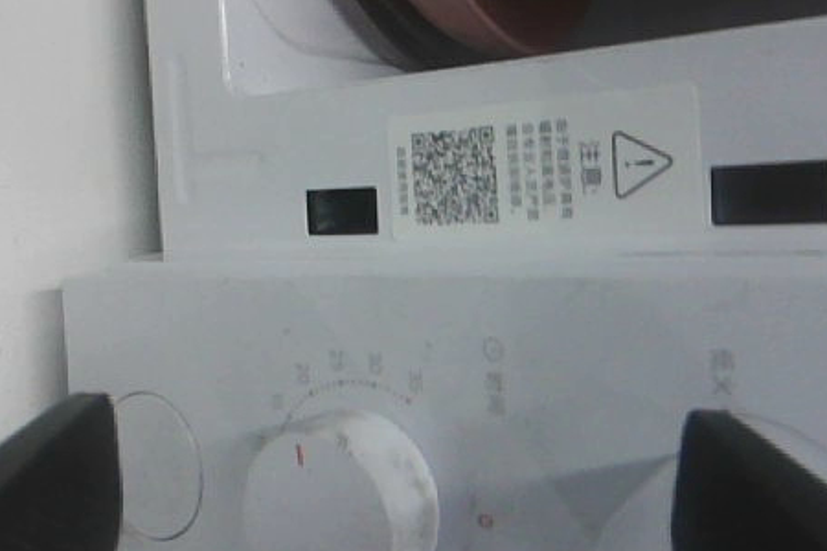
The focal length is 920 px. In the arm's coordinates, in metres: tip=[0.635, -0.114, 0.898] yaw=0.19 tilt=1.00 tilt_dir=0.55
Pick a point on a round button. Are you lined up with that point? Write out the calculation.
Round button: at (158, 467)
Where the gripper would land, going straight down: left of the picture
Offset right in the picture ≈ 0.053 m
Offset up in the picture ≈ -0.034 m
Picture right, in the arm's axes = (cos(yaw), sin(yaw)) = (cos(0.19), sin(0.19)) = (0.982, 0.189)
Picture up, in the arm's axes = (-sin(yaw), cos(yaw)) = (-0.189, 0.982)
Move = offset right × picture right + offset up × picture up = 0.053 × (0.982, 0.189) + (-0.034) × (-0.189, 0.982) = (0.058, -0.023) m
New position = tip + move = (0.635, -0.114) + (0.058, -0.023) = (0.693, -0.137) m
Length of the move = √(0.058² + (-0.023)²) = 0.062 m
Lined up (within 0.02 m)? 0.062 ≥ 0.02, so no
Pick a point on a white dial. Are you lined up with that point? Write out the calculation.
White dial: at (344, 520)
Where the gripper would land, going straight down: left of the picture
Offset right in the picture ≈ 0.038 m
Offset up in the picture ≈ -0.028 m
Picture right, in the arm's axes = (cos(yaw), sin(yaw)) = (cos(0.19), sin(0.19)) = (0.982, 0.189)
Picture up, in the arm's axes = (-sin(yaw), cos(yaw)) = (-0.189, 0.982)
Move = offset right × picture right + offset up × picture up = 0.038 × (0.982, 0.189) + (-0.028) × (-0.189, 0.982) = (0.043, -0.020) m
New position = tip + move = (0.635, -0.114) + (0.043, -0.020) = (0.678, -0.134) m
Length of the move = √(0.043² + (-0.020)²) = 0.047 m
Lined up (within 0.02 m)? 0.047 ≥ 0.02, so no
